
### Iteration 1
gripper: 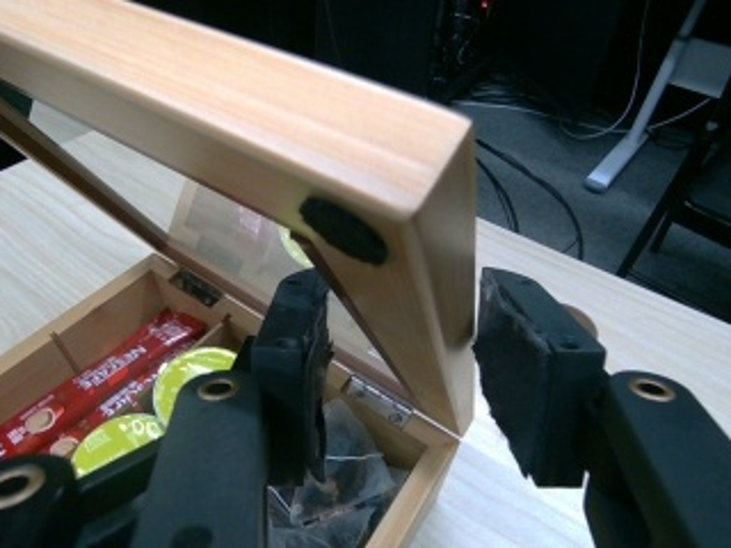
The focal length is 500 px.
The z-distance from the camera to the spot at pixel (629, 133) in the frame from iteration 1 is 1877 millimetres.

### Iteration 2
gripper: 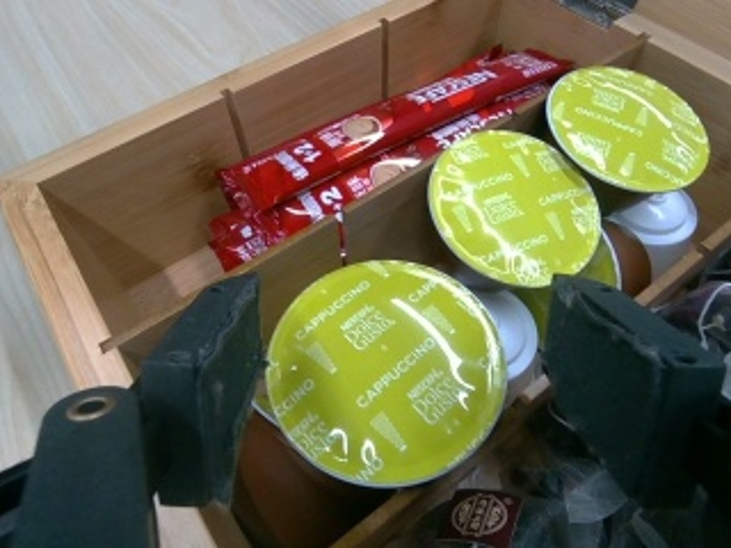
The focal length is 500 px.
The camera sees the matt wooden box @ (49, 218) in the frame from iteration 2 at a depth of 146 millimetres.
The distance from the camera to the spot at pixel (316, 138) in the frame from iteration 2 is 184 millimetres.

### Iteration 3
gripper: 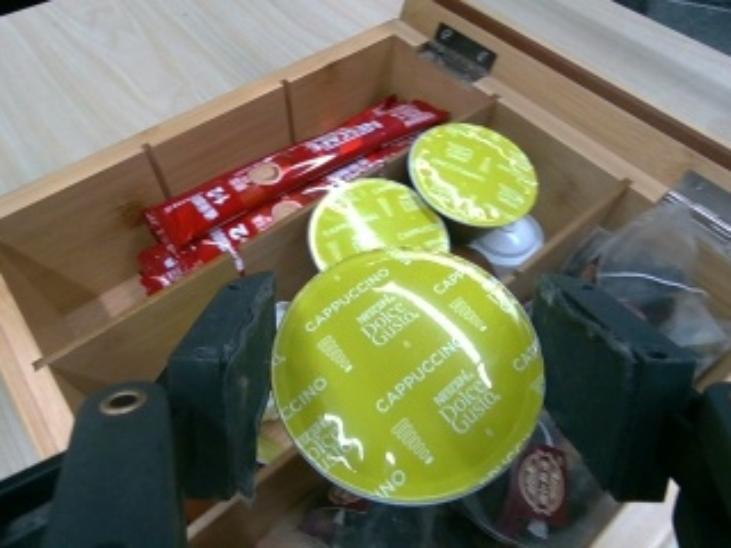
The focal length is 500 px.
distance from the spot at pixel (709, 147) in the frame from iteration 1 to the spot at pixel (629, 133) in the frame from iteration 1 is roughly 1052 millimetres
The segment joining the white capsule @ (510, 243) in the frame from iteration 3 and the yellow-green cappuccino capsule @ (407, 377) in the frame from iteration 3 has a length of 151 millimetres.
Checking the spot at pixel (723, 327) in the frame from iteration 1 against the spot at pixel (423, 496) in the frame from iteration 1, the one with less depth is the spot at pixel (423, 496) in the frame from iteration 1.
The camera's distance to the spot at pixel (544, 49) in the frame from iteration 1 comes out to 1758 millimetres.
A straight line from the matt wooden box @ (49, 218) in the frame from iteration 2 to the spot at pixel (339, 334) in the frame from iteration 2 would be 99 millimetres long.
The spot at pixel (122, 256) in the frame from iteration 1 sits 430 millimetres from the camera.
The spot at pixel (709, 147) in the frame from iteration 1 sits 931 millimetres from the camera.
